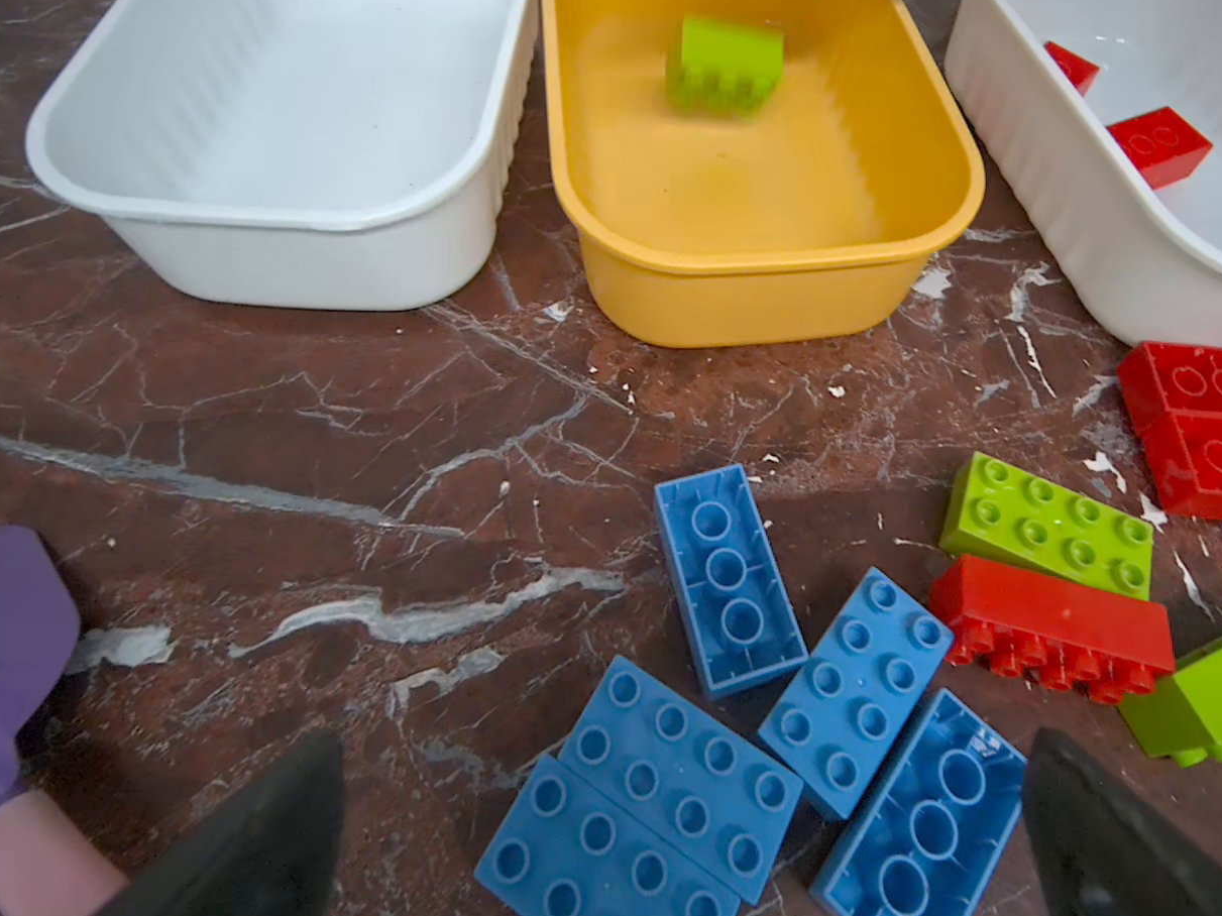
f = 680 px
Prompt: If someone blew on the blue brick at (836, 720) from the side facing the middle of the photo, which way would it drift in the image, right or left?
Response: right

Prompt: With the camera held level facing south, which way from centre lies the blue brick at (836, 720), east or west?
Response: west

